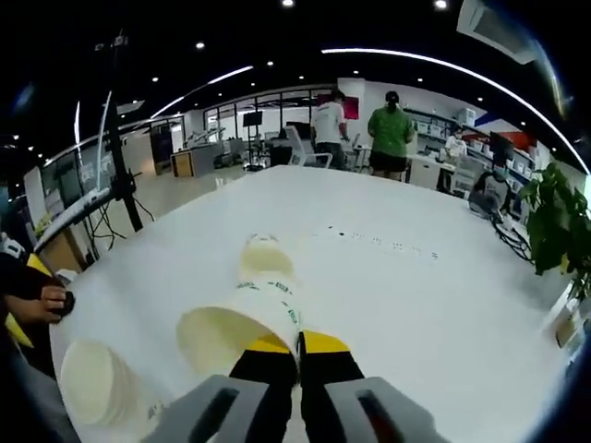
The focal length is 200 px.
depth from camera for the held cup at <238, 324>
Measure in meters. 0.1 m
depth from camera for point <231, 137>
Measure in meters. 5.0 m
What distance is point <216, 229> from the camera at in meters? 0.4 m
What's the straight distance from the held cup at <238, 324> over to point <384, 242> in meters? 0.4 m
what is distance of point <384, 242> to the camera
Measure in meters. 0.4 m
